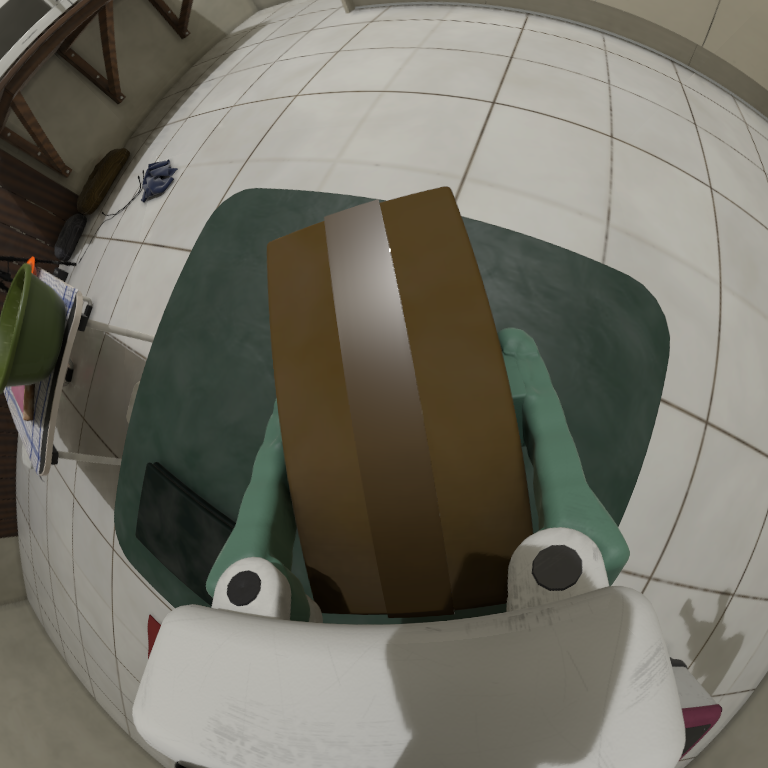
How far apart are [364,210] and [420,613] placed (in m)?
0.126

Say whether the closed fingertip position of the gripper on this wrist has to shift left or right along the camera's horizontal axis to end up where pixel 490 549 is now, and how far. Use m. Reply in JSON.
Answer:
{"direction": "right", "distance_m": 0.020}

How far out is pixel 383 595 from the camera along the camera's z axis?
0.082 m

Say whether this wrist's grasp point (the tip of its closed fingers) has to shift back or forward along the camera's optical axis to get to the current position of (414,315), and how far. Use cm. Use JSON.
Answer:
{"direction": "back", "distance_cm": 4.5}

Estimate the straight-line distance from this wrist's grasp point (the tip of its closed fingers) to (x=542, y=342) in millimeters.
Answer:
133

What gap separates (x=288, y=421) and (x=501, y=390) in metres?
0.062

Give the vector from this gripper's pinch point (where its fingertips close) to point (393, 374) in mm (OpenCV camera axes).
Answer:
(-6, -3, -46)

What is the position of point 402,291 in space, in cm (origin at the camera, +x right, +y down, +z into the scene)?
(0.5, -2.7, 9.3)

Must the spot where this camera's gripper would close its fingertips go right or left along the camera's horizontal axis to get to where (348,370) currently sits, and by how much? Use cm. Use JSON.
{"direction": "left", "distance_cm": 1.9}

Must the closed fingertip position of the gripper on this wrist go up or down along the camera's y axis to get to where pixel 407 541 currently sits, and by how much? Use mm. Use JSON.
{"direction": "down", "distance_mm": 43}

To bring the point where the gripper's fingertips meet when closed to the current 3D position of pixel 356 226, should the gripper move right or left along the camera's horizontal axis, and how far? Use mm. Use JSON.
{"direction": "left", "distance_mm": 18}

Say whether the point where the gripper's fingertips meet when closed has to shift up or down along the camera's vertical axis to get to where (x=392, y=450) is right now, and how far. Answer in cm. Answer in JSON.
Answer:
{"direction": "down", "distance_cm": 1.8}

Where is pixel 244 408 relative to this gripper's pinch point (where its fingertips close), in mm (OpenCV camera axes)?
(-126, 20, 126)

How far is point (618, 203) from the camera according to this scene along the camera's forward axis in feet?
1.586

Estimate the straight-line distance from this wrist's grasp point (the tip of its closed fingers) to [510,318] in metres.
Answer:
0.127

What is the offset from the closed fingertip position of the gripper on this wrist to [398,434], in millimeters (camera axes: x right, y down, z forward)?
(-5, 13, -48)

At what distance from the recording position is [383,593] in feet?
0.270

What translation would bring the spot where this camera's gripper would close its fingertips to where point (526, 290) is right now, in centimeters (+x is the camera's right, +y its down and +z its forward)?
(9.6, -6.9, 8.5)

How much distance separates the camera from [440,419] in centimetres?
8.6

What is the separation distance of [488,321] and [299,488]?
0.072m
